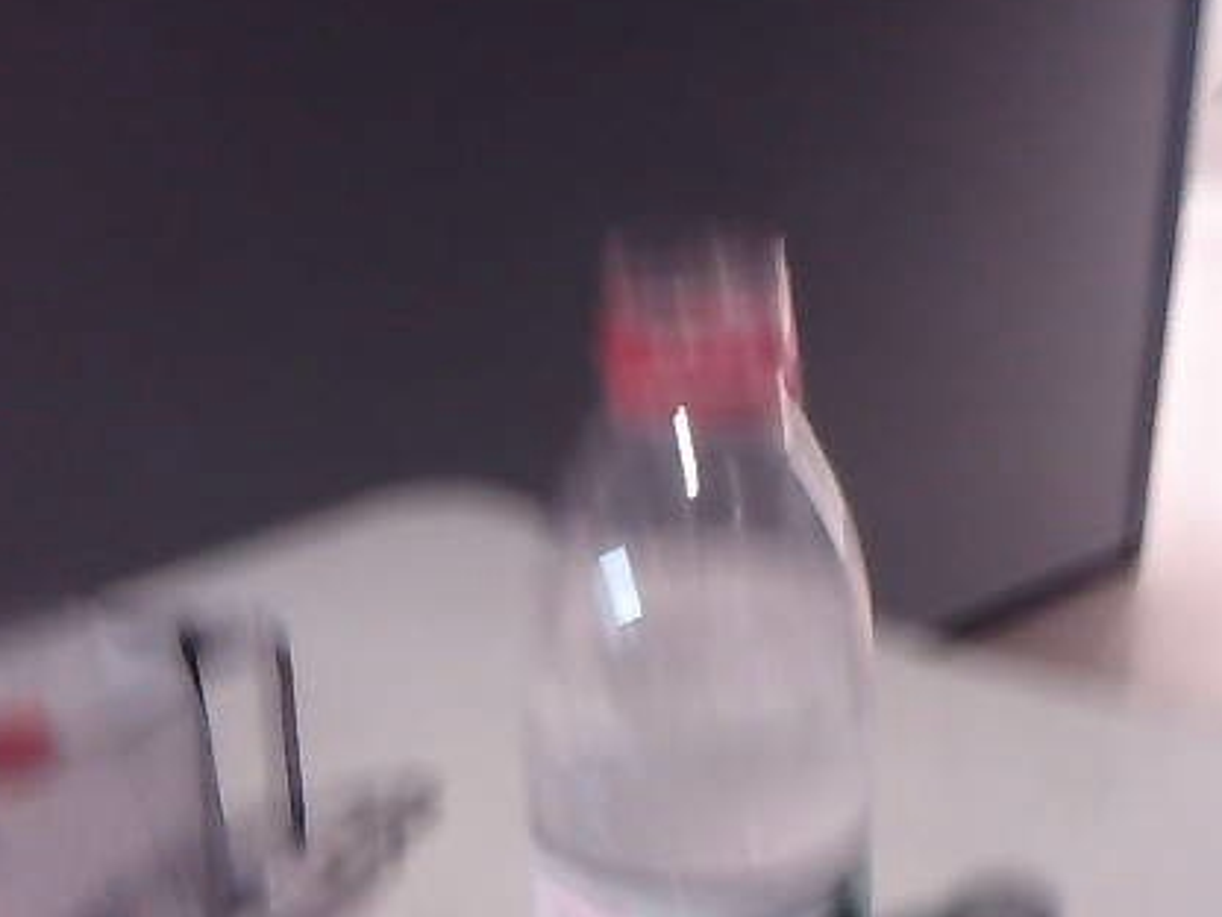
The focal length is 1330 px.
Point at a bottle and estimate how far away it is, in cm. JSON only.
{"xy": [709, 800], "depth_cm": 21.8}
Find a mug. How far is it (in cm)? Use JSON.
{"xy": [74, 827], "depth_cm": 33.0}
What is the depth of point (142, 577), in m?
1.245
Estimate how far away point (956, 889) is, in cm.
43.2
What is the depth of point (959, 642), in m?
2.261
